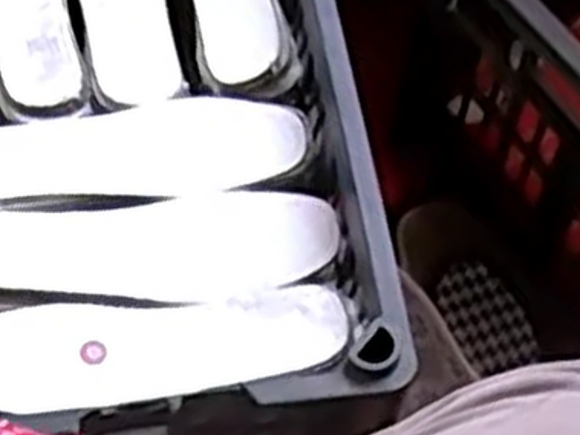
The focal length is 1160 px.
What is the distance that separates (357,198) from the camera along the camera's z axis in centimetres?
64.9

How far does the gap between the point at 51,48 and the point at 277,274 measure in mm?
228

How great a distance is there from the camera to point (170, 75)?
752 millimetres

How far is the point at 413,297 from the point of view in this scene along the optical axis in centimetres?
86.3

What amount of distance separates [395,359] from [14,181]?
269mm

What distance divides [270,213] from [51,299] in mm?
138

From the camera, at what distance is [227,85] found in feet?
2.448

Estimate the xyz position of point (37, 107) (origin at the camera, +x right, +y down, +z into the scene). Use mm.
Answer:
(-162, -70, 734)

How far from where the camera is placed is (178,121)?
731mm

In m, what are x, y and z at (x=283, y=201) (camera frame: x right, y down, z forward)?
(-0.005, -0.009, 0.693)

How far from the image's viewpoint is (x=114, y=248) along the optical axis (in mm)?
674

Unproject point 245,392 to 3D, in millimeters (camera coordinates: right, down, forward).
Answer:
(-23, 88, 585)

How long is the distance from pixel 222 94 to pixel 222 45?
4.0 cm

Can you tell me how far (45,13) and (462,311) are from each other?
0.367 meters

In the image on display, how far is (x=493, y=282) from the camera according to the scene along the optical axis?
2.906ft

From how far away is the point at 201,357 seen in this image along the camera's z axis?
24.62 inches

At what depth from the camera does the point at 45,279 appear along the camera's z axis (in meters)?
0.660
